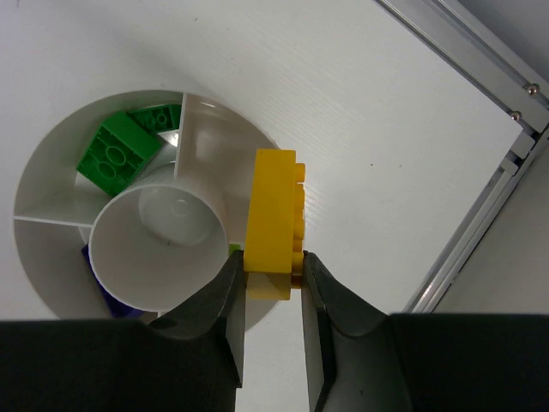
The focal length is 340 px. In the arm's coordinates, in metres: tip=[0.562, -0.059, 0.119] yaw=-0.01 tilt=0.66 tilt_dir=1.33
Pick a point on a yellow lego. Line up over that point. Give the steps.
Yellow lego: pixel (275, 233)
Going straight down, the gripper lands at: (274, 259)
Error right in the picture ≈ 0.000 m
Error up in the picture ≈ 0.014 m
Picture right, in the arm's axes = (cos(yaw), sin(yaw)) = (cos(-0.01), sin(-0.01)) = (1.000, -0.010)
Picture up, in the arm's axes = (-sin(yaw), cos(yaw)) = (0.010, 1.000)
Move = error right × picture right + error up × picture up = 0.000 × (1.000, -0.010) + 0.014 × (0.010, 1.000) = (0.000, 0.014) m
Goal = tip + move = (0.562, -0.059) + (0.000, 0.014) = (0.562, -0.045) m
Length of the move = √(0.000² + 0.014²) = 0.014 m
Lined up before the move (within 0.02 m)? 0.014 < 0.02, so yes
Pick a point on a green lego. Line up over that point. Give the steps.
Green lego: pixel (121, 148)
Going straight down, the gripper lands at: (274, 259)
Error right in the picture ≈ -0.081 m
Error up in the picture ≈ 0.047 m
Picture right, in the arm's axes = (cos(yaw), sin(yaw)) = (cos(-0.01), sin(-0.01)) = (1.000, -0.010)
Picture up, in the arm's axes = (-sin(yaw), cos(yaw)) = (0.010, 1.000)
Move = error right × picture right + error up × picture up = -0.081 × (1.000, -0.010) + 0.047 × (0.010, 1.000) = (-0.081, 0.048) m
Goal = tip + move = (0.562, -0.059) + (-0.081, 0.048) = (0.481, -0.011) m
Length of the move = √((-0.081)² + 0.048²) = 0.094 m
Lined up before the move (within 0.02 m)? 0.094 ≥ 0.02, so no
